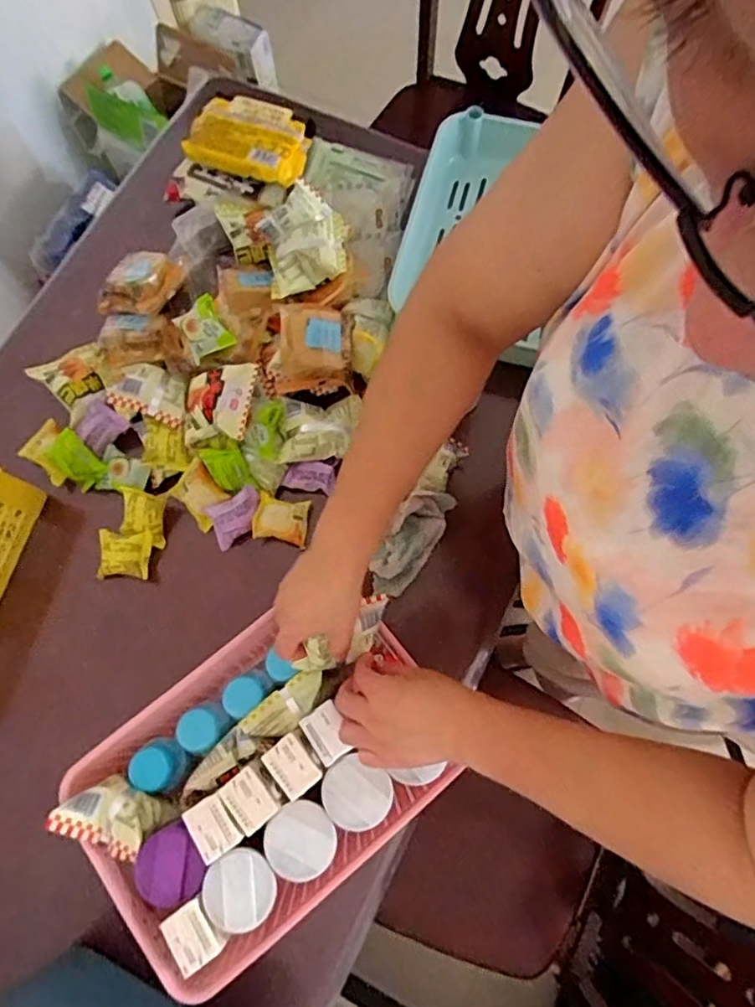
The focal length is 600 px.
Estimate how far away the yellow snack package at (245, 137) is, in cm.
82.9
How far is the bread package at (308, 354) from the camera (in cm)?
74.0
